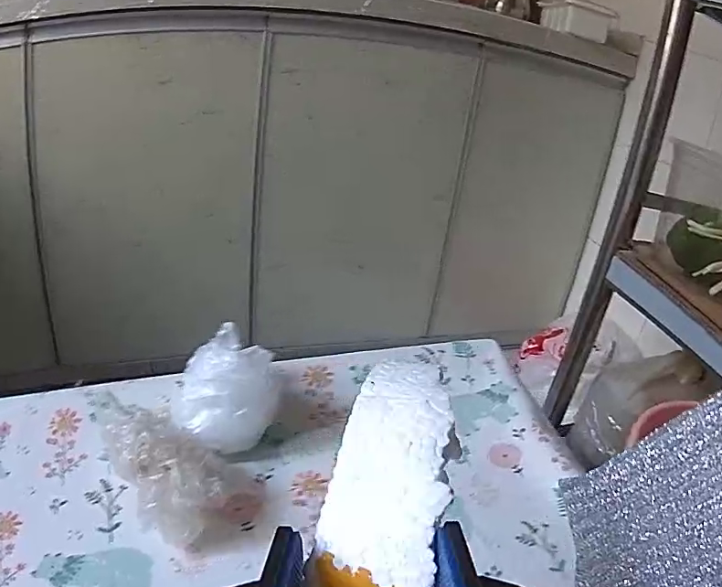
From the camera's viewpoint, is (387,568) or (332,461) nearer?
(387,568)

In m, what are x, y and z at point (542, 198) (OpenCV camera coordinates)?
(0.392, -0.218, 1.185)

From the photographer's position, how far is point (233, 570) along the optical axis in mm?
252

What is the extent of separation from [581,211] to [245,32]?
0.826m

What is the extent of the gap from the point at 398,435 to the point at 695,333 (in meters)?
0.555

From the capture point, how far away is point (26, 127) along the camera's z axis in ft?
2.590

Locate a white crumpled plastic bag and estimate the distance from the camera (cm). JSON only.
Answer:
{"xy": [229, 393], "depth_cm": 30.8}

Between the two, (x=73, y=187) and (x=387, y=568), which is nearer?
(x=387, y=568)

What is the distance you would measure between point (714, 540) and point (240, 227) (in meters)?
0.941

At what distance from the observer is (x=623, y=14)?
3.568ft

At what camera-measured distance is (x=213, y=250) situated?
39.90 inches

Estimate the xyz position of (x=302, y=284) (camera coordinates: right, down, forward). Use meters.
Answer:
(-0.114, -0.018, 1.112)

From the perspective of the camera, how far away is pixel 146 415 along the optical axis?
296 mm

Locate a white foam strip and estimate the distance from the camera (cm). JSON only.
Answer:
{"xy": [389, 485], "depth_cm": 12.2}

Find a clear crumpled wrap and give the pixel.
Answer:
(175, 475)

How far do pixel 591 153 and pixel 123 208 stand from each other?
0.961 meters

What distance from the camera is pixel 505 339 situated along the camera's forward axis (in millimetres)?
1366

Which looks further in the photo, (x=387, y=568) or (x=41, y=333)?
(x=41, y=333)

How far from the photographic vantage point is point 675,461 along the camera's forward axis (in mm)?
186

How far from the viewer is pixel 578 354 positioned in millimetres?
752
